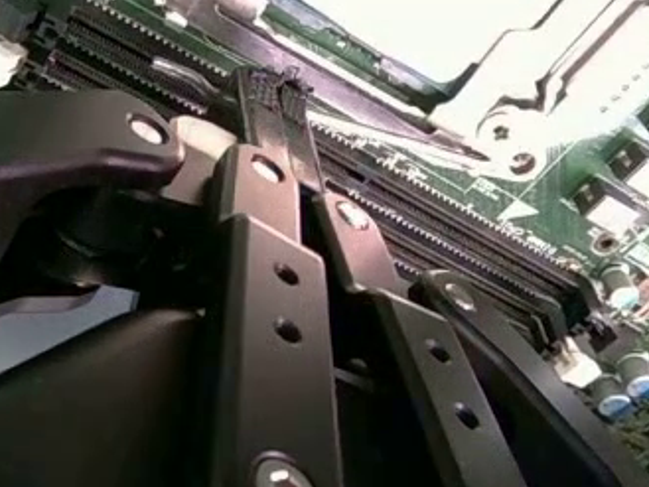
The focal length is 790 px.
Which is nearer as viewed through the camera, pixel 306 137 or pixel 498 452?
pixel 498 452

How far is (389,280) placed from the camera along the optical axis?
0.13 metres

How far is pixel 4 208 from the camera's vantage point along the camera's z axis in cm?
9.2

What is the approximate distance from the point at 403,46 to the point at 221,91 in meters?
0.04

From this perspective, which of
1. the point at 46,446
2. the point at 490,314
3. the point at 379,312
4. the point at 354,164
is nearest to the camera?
the point at 46,446

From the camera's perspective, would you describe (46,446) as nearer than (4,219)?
Yes

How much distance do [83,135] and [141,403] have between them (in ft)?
0.14

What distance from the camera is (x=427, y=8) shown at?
0.483ft

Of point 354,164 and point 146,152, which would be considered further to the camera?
point 354,164

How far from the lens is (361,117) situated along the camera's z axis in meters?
0.17

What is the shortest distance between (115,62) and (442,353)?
91 mm

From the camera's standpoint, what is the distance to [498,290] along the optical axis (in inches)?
7.66

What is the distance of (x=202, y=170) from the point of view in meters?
0.13

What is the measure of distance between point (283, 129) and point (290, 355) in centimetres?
7.0

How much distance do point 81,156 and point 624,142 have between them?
0.396 feet

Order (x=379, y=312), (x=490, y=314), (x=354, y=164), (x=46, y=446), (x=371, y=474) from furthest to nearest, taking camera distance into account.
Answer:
1. (x=354, y=164)
2. (x=490, y=314)
3. (x=379, y=312)
4. (x=371, y=474)
5. (x=46, y=446)

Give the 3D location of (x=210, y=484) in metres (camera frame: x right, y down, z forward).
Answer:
(-0.010, 0.021, 0.066)

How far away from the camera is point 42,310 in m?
0.11

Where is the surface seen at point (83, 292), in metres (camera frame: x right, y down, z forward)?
(-0.035, 0.007, 0.112)

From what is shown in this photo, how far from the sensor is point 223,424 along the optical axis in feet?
0.24

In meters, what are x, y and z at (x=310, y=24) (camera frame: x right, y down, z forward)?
(-0.003, -0.042, 0.153)

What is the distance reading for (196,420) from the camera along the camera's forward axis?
7.7 centimetres
